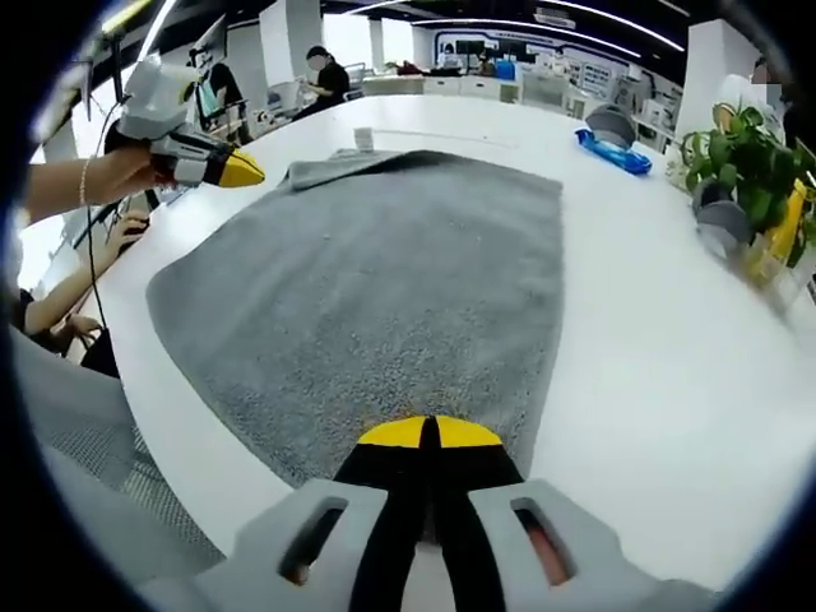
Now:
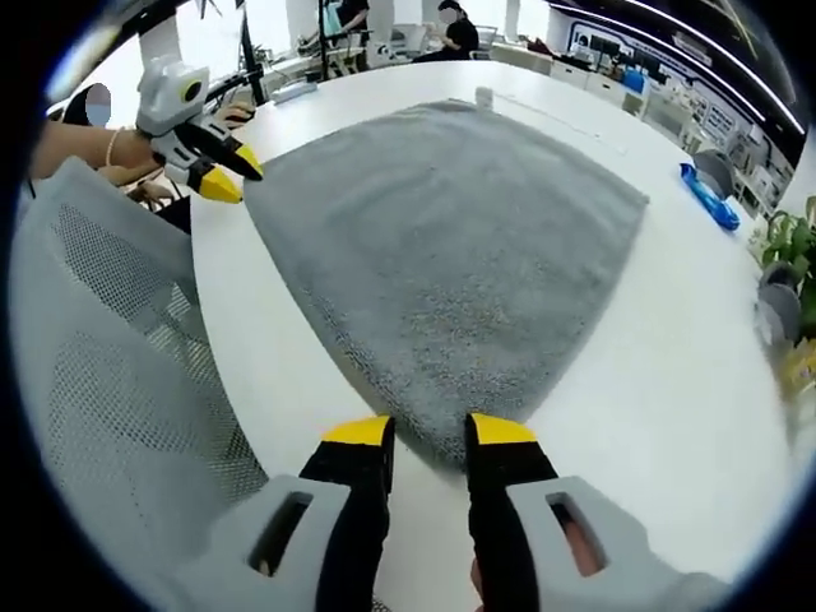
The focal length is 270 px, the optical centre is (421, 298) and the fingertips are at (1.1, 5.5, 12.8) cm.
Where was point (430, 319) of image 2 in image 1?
[377, 420]
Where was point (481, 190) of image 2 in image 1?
[384, 244]
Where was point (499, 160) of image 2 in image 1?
[393, 202]
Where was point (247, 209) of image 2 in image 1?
[160, 340]
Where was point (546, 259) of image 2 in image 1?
[479, 298]
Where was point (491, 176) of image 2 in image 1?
[390, 224]
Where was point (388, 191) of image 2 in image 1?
[286, 282]
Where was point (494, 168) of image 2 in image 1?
[391, 215]
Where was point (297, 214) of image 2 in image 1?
[206, 334]
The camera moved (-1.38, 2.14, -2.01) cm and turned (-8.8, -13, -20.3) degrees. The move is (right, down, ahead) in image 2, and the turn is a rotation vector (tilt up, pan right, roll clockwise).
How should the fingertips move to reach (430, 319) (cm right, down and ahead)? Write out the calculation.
Match in image 1: (377, 420)
Lens distortion: too large to triangulate
Depth: about 15.1 cm
Right of the camera = (x - centre x) * depth / focal length = (430 - 421) * 15.1 / 270 = 0.5 cm
Down from the camera = (y - centre y) * depth / focal length = (319 - 298) * 15.1 / 270 = 1.2 cm
From the fingertips = (right, down, depth) - fingertips = (0.5, 1.2, 15.1) - (1.1, 5.5, 12.8) = (-0.6, -4.3, 2.3) cm
Between the fingers? no
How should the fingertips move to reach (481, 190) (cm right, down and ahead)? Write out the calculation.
Match in image 1: (384, 244)
Lens distortion: too large to triangulate
Depth: about 21.5 cm
Right of the camera: about 5.1 cm
Down from the camera: about -9.3 cm
From the fingertips = (right, down, depth) - fingertips = (5.1, -9.3, 21.5) - (1.1, 5.5, 12.8) = (4.0, -14.8, 8.7) cm
Between the fingers? no
